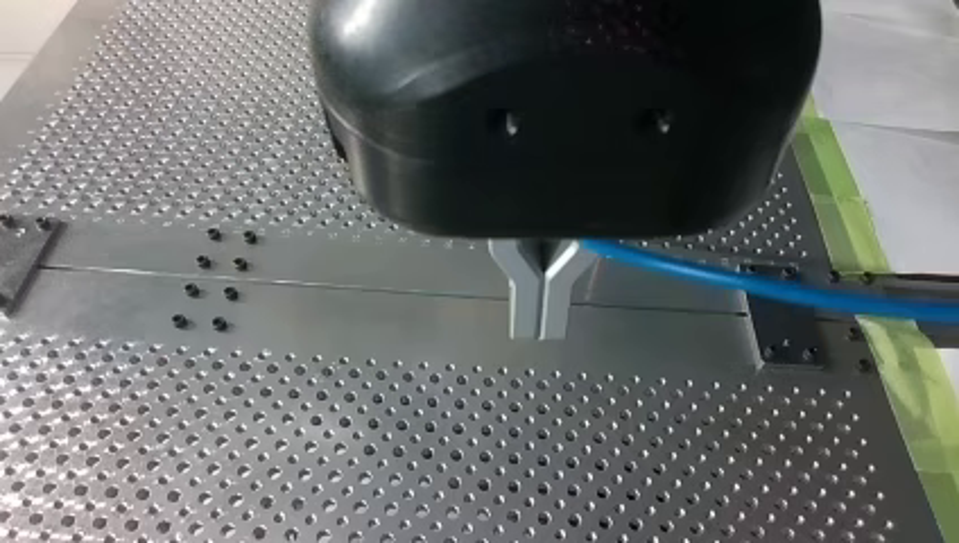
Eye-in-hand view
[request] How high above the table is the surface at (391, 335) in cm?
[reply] 0.0 centimeters.
